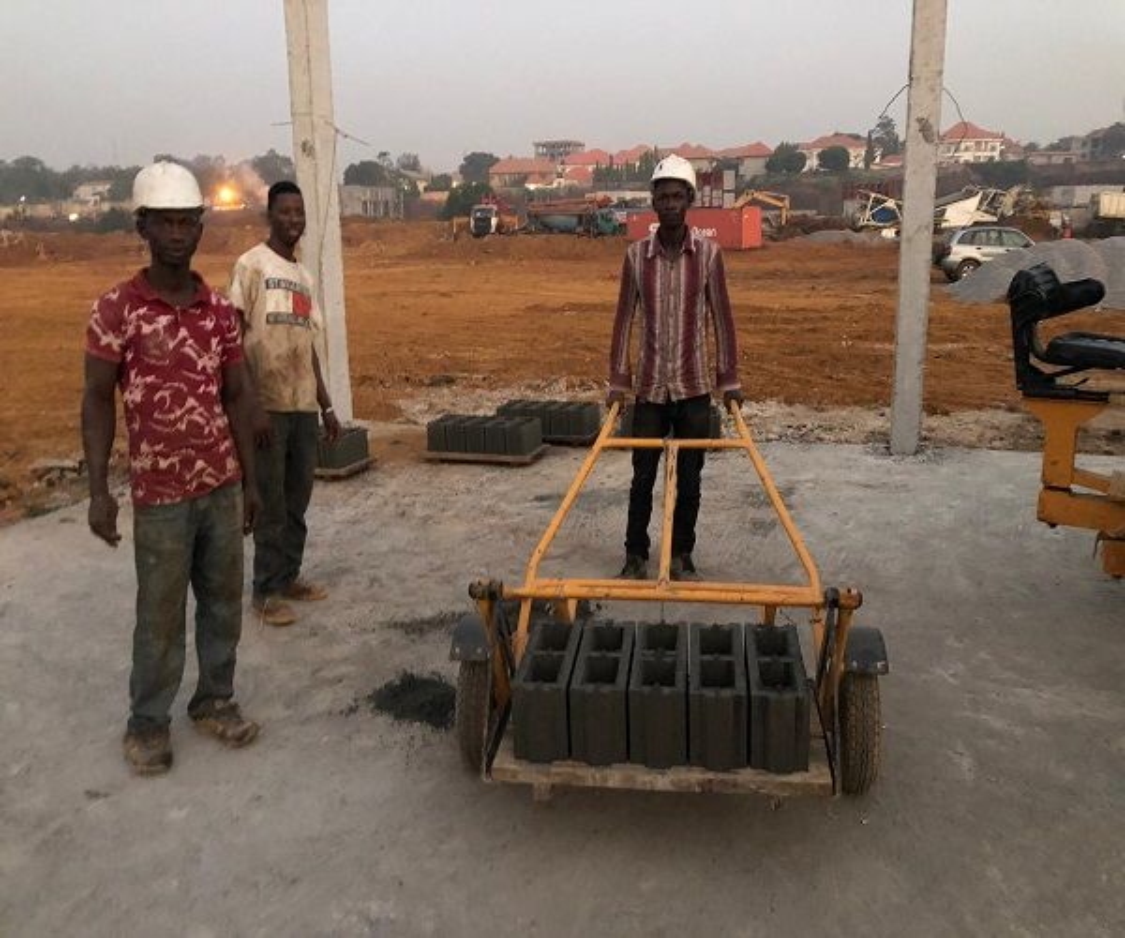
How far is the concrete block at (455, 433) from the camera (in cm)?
828.9
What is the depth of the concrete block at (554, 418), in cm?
886.7
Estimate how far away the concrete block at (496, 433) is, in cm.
814.8
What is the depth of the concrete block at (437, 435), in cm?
839.1
